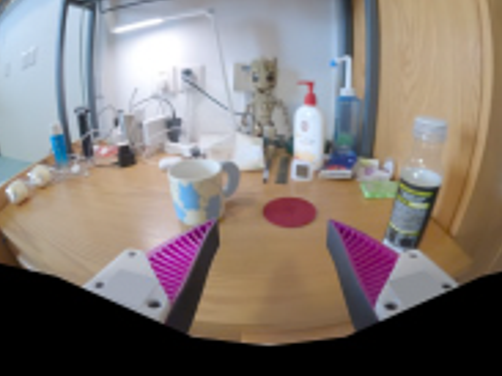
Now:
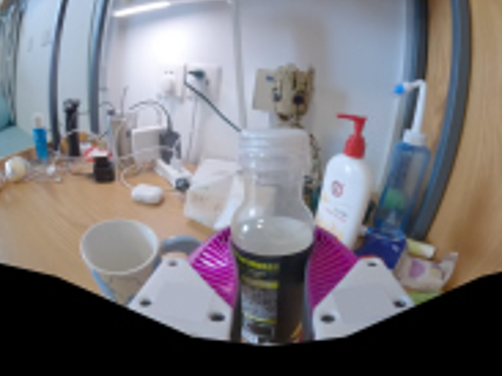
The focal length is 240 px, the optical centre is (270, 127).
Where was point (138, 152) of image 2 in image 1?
[150, 138]
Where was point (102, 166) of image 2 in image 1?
[126, 152]
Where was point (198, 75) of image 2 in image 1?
[187, 73]
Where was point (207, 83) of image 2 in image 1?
[195, 78]
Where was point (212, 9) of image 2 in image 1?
[192, 21]
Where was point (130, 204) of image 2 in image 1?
[159, 174]
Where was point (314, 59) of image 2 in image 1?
[274, 50]
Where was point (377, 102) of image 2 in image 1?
[320, 75]
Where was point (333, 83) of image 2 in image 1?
[287, 66]
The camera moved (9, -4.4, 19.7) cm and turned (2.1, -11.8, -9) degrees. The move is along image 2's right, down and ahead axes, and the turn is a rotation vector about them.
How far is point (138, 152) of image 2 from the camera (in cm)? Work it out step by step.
Same point in image 1: (150, 138)
Lens distortion: too large to triangulate
Estimated depth ~ 47.3 cm
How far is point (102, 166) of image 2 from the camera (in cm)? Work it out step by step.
Same point in image 1: (126, 152)
Lens distortion: too large to triangulate
Estimated depth ~ 40.8 cm
